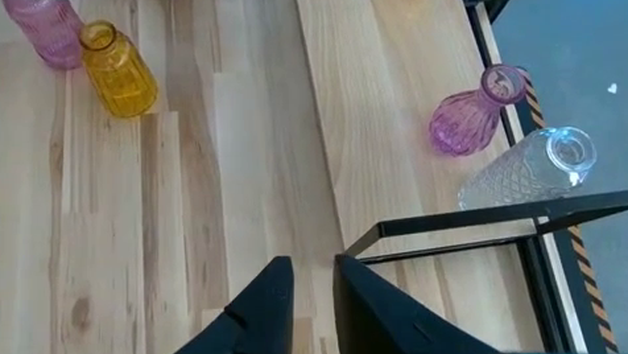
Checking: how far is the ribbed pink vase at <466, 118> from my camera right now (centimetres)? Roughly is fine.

39

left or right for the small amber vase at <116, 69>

left

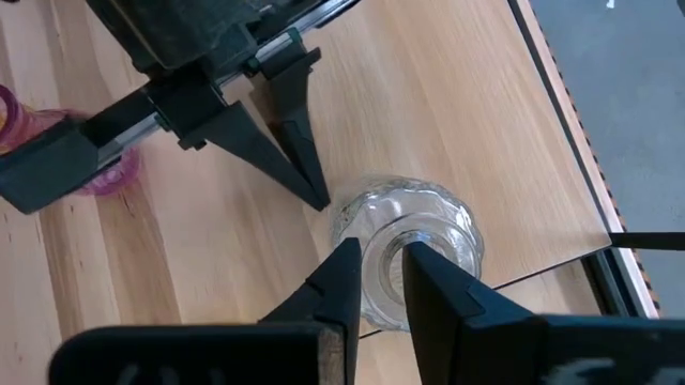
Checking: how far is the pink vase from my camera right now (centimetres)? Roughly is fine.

18

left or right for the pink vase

left

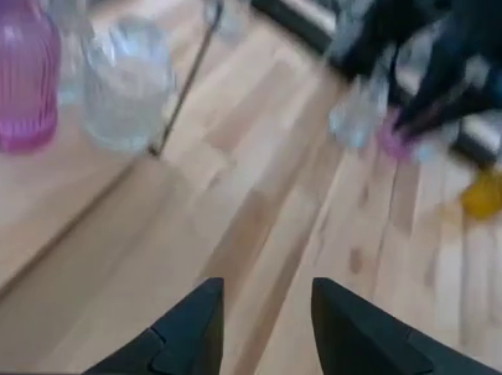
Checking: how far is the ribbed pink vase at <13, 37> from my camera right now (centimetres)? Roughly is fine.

26

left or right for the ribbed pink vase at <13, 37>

left

